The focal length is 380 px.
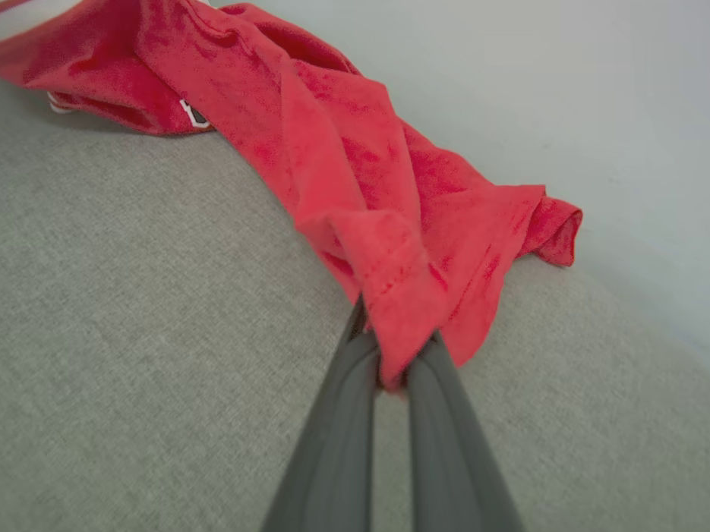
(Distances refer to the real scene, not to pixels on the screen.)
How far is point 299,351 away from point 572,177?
0.33 meters

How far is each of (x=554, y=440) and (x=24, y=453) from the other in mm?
224

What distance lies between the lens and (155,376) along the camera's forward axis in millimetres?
160

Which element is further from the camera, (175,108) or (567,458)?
(175,108)

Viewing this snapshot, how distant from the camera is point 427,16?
366 mm

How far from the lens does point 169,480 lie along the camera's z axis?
142 mm

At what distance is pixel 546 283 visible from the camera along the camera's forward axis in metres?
0.24

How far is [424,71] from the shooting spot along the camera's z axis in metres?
0.40

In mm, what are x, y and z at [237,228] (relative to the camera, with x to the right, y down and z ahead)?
(-63, -20, 205)

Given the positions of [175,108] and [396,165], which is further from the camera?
[175,108]

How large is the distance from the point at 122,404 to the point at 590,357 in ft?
0.79

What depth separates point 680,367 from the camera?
0.746 ft

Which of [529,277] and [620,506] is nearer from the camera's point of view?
[620,506]

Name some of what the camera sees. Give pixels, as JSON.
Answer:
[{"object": "garment", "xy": [468, 221]}]

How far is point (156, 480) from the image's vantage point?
0.14m

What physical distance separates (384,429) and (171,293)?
11.5 cm

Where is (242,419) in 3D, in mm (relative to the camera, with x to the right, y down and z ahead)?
(-46, 63, 157)

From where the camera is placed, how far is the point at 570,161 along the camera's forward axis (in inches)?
13.84
